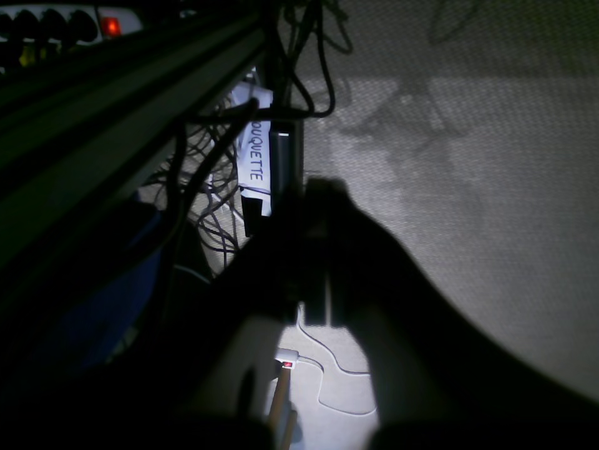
How far away from the viewer does pixel (420, 132) sit in centimetres? A rough figure will do. 40 cm or so.
How far is pixel (533, 82) away from pixel (477, 81) in centimetres? A rough figure will do. approx 6 cm
At what distance from the camera does pixel (521, 262) appear in centimetres? A rough figure will do. 48 cm.
Is pixel (493, 265) or is pixel (533, 82) the farther one from the camera? Farther: pixel (493, 265)
From this vantage point, how far off is pixel (545, 134) in centimetres? A rough figure will do. The camera is 37 cm from pixel (545, 134).
